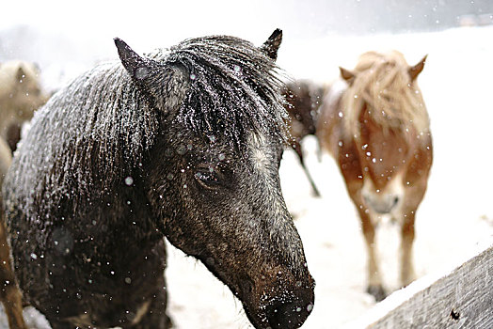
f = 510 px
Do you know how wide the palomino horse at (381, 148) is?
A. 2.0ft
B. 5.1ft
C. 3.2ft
A. 2.0ft
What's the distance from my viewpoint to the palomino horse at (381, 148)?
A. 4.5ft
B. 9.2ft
B. 9.2ft
